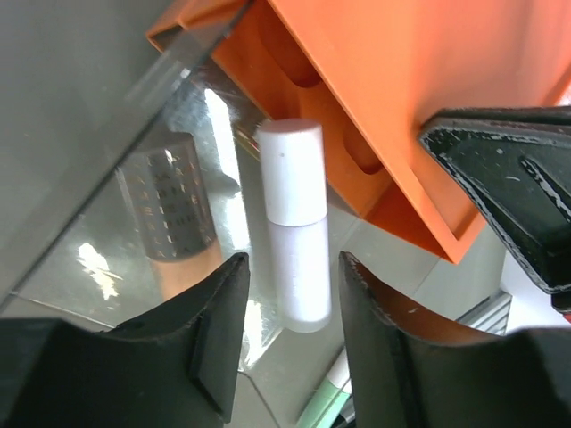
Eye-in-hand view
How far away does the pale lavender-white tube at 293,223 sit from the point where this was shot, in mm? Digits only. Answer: 154
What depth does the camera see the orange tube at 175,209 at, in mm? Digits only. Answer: 139
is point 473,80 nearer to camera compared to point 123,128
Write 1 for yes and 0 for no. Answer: 1
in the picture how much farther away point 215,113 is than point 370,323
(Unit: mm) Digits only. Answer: 153
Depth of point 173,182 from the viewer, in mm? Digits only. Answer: 135
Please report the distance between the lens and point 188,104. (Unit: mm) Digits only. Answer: 225
